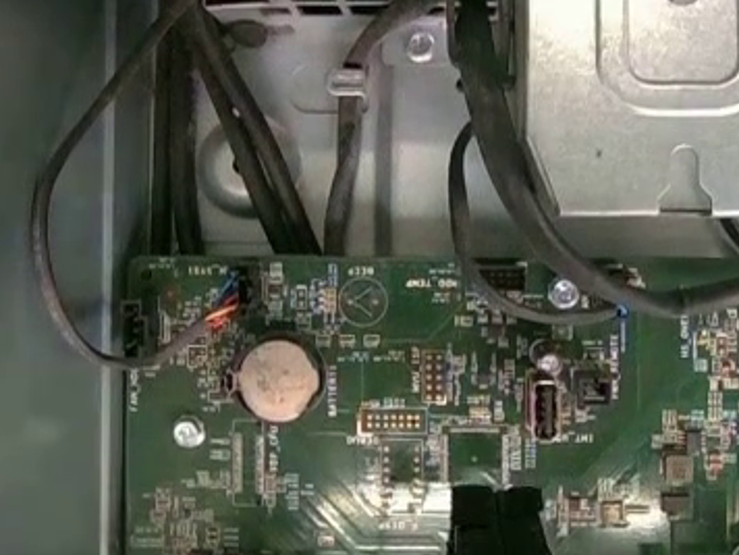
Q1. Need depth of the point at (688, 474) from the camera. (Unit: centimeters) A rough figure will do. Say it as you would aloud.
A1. twenty centimetres

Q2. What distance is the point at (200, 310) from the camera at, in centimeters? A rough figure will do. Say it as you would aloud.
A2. twenty-one centimetres

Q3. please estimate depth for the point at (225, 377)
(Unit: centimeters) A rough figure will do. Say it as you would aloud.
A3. twenty-one centimetres

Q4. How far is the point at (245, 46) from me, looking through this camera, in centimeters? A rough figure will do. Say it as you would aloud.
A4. twenty-three centimetres

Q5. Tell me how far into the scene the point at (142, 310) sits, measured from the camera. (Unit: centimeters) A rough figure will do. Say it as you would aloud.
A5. twenty-one centimetres

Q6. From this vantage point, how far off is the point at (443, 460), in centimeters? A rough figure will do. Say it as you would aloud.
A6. twenty-one centimetres

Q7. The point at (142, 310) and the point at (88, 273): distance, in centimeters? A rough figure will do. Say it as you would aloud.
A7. two centimetres

